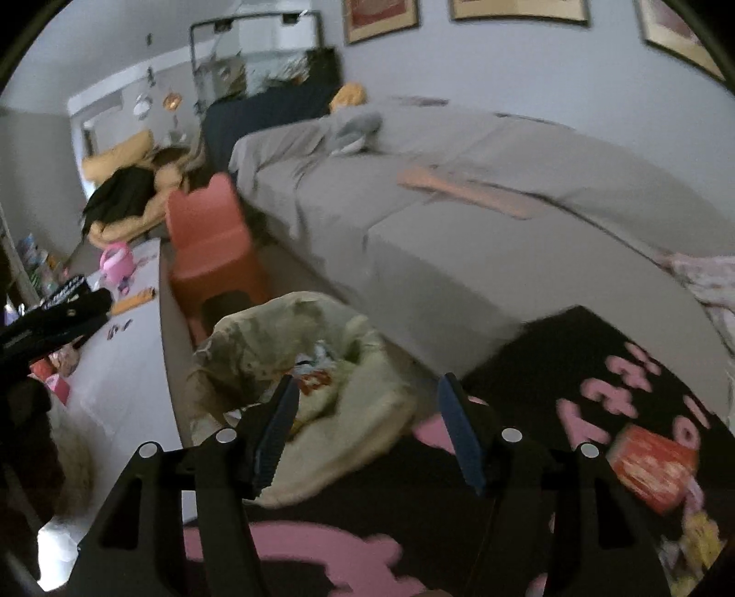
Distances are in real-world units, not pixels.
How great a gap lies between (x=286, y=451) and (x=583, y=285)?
560mm

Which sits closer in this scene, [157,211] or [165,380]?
[165,380]

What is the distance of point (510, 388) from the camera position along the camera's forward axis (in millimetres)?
264

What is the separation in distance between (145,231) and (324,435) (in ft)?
5.853

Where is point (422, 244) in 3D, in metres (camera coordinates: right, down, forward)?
(0.121, -0.143, 0.615)

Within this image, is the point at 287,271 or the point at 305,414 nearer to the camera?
the point at 305,414

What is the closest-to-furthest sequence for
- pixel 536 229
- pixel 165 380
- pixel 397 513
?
pixel 397 513, pixel 165 380, pixel 536 229

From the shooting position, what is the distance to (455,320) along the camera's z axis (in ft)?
1.826

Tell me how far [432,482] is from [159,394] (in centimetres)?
43.4

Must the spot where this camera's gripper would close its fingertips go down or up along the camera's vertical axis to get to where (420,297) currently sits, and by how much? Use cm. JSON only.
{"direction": "up", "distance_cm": 6.2}

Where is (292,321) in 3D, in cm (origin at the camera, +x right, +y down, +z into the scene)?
(-9.6, 1.6, 35.6)

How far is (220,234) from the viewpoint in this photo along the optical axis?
1.012 m

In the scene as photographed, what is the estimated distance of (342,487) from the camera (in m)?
0.202

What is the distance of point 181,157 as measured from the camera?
2533 millimetres

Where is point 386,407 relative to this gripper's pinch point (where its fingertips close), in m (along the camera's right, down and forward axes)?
(0.015, 0.050, 0.109)

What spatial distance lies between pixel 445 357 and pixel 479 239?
11.00 inches

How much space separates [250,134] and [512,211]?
1.486m

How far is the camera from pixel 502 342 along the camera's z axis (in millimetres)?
470

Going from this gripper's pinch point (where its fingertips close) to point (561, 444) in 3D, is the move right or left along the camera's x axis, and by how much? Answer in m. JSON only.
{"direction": "right", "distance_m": 0.182}

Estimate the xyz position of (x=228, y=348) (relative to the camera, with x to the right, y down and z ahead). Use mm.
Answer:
(-173, 49, 321)

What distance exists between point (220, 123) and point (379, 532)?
6.336 feet

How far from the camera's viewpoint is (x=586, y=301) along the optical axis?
40.5 cm

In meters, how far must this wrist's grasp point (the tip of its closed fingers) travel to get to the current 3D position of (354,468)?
0.125

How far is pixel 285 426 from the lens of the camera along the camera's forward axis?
94 mm

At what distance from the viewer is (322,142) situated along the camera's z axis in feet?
4.923

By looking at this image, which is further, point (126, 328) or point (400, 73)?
point (400, 73)

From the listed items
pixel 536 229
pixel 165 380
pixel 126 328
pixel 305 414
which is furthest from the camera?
pixel 536 229
